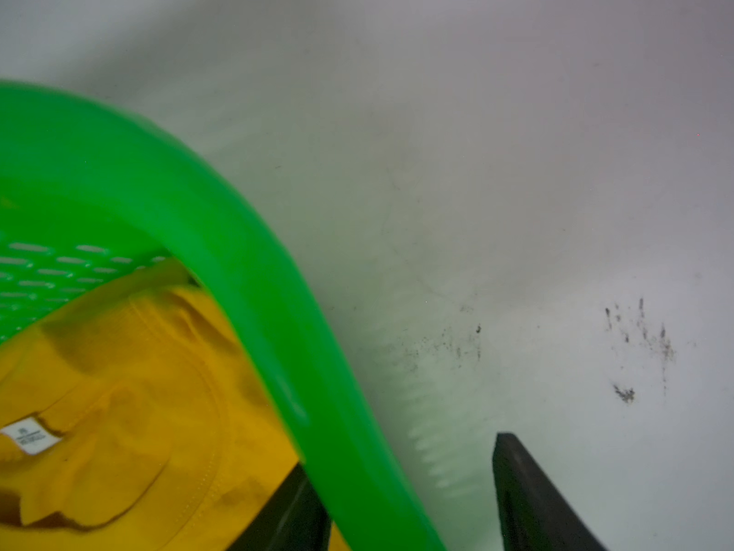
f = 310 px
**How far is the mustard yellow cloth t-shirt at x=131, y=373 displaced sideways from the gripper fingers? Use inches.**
Left by 4.3 in

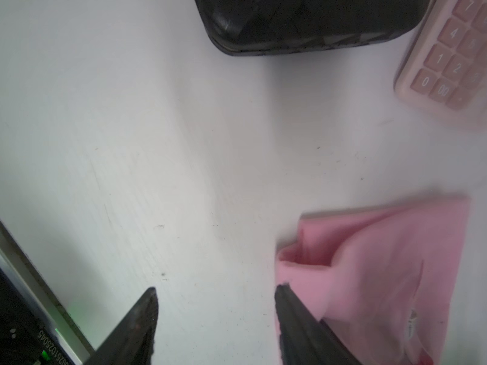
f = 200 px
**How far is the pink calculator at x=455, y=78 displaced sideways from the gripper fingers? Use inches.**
Right by 7.9 in

